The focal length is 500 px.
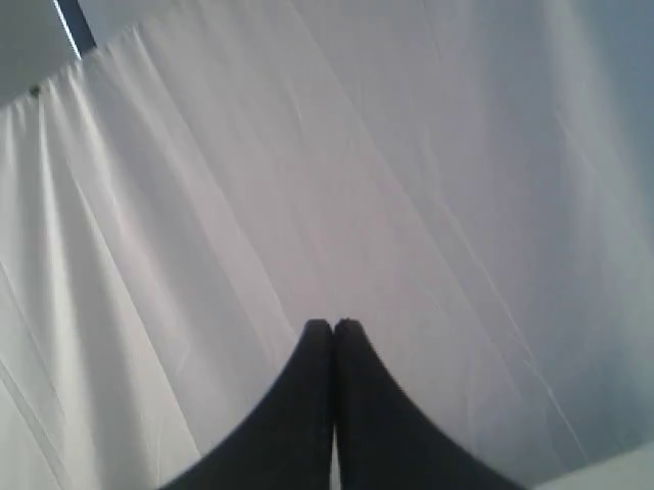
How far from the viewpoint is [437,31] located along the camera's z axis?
1.260 feet

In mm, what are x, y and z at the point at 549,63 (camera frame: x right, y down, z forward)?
(162, -115, 367)

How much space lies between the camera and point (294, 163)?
1.342 ft

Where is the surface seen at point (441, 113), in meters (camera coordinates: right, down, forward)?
(0.089, -0.083, 0.384)

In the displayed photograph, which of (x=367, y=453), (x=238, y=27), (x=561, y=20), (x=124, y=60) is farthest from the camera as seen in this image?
(x=124, y=60)

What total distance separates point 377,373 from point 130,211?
39.2 cm

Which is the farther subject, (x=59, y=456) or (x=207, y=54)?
(x=59, y=456)

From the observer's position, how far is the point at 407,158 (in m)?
0.39

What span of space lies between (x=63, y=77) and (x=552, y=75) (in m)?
0.42

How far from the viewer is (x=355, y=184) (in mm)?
398

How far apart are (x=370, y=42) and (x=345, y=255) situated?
16.9 cm

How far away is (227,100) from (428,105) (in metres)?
0.17

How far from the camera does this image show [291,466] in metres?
0.06

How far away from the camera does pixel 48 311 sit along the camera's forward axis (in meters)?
0.45

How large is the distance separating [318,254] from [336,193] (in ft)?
0.17

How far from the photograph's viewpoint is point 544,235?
37.0 cm

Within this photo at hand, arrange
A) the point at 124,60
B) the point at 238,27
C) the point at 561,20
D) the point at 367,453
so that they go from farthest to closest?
the point at 124,60
the point at 238,27
the point at 561,20
the point at 367,453

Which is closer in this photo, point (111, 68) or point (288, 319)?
point (288, 319)

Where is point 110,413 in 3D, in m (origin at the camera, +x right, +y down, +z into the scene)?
(-0.187, 0.167, 0.443)

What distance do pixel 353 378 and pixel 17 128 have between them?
494 millimetres

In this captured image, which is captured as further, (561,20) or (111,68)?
(111,68)

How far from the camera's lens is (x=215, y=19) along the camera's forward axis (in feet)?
1.39

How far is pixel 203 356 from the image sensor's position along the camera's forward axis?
0.42m
